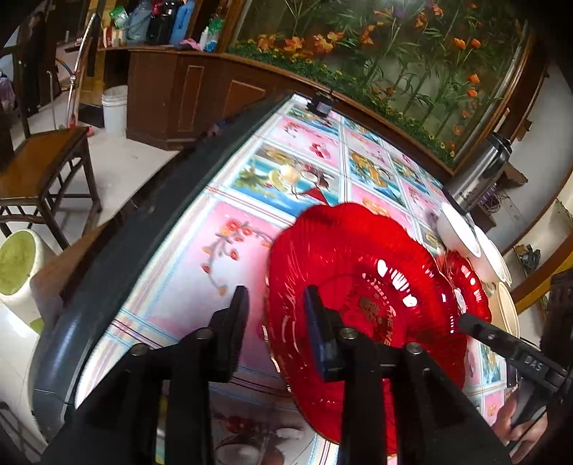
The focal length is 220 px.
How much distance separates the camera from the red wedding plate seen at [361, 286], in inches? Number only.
7.5

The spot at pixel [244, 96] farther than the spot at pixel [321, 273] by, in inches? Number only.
38.9

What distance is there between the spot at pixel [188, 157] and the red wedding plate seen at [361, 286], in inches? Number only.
8.9

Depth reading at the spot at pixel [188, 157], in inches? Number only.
8.8

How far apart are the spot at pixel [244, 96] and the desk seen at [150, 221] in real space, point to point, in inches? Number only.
52.0

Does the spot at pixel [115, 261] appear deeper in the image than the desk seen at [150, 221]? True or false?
false

